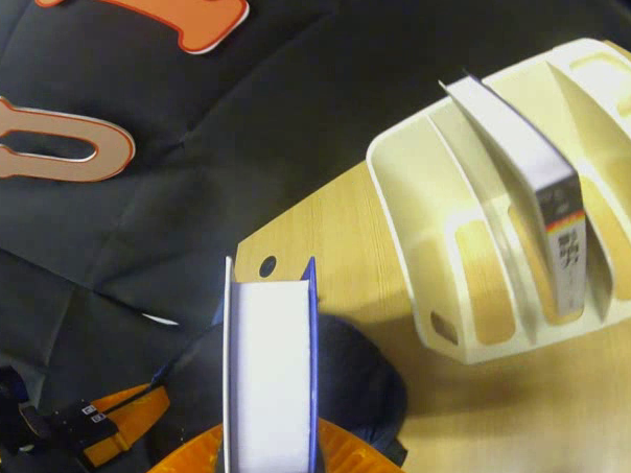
measured depth of the cream plastic bookshelf at 503,315:
13.7 inches
sensor-to-spot at 403,331 distance:
17.4 inches
the spot at 44,367 camera range:
26.1 inches
farther from camera (the spot at 191,249 vs the spot at 369,345):
The spot at 191,249
